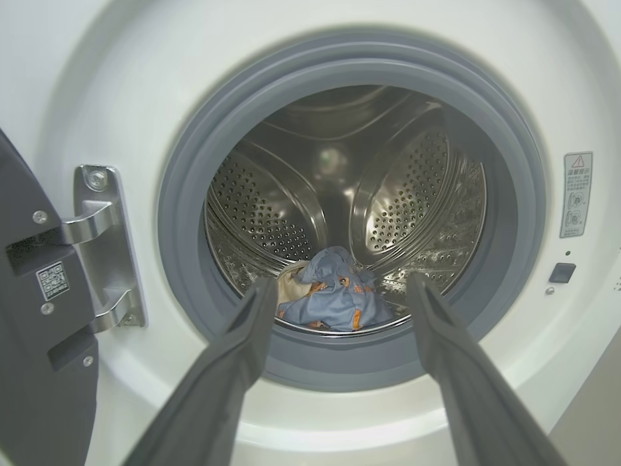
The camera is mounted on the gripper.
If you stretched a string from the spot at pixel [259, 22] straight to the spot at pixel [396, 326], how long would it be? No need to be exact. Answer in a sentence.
Taking depth into account, the spot at pixel [259, 22] and the spot at pixel [396, 326] are 331 mm apart.
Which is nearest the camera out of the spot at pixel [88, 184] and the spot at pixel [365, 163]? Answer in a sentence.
Measured from the camera, the closer of the spot at pixel [88, 184] and the spot at pixel [365, 163] is the spot at pixel [88, 184].
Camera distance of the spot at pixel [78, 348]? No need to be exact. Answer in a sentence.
Along the camera's viewing axis, the spot at pixel [78, 348] is 231 mm out.
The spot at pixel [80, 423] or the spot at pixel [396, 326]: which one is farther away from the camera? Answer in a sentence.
As for the spot at pixel [80, 423] and the spot at pixel [396, 326], the farther away is the spot at pixel [396, 326].
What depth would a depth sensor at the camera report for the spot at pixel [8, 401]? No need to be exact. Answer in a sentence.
The distance from the camera to the spot at pixel [8, 401] comes out to 183 mm.
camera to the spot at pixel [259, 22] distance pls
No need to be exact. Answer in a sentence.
The distance from the camera to the spot at pixel [259, 22] is 184 mm.
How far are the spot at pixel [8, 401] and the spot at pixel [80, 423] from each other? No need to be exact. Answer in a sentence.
The vector from the spot at pixel [8, 401] to the spot at pixel [80, 423] has a length of 73 mm.
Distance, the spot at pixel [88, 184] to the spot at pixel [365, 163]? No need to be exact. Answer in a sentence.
The estimated distance from the spot at pixel [365, 163] to the spot at pixel [88, 184] is 403 mm.
